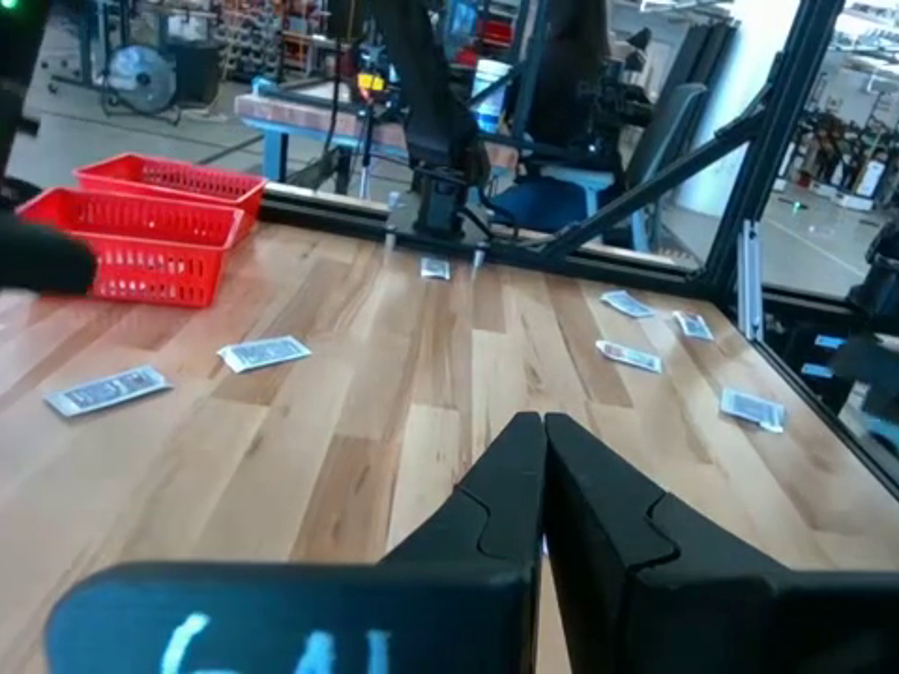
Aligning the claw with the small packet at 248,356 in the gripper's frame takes 195 mm left and 107 mm down.
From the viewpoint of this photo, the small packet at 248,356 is 449 mm away.
